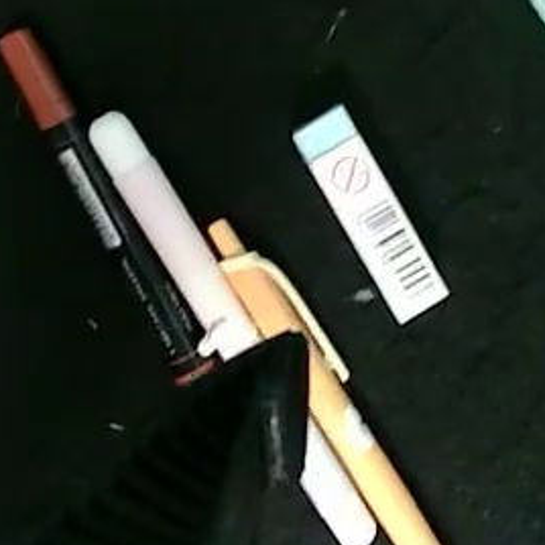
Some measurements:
The estimated length of the eraser seen at (373, 214) is 6.5 centimetres.
The z-distance from the camera to the white pen seen at (182, 253) is 25.3 centimetres.
The actual distance between the yellow pen seen at (365, 487) and the red-brown pen seen at (80, 182) is close to 12.0 centimetres.
The camera is separated from the yellow pen seen at (365, 487) by 27.0 centimetres.
The real-world distance between the white pen seen at (182, 253) and the eraser seen at (373, 214) is approximately 5.5 centimetres.
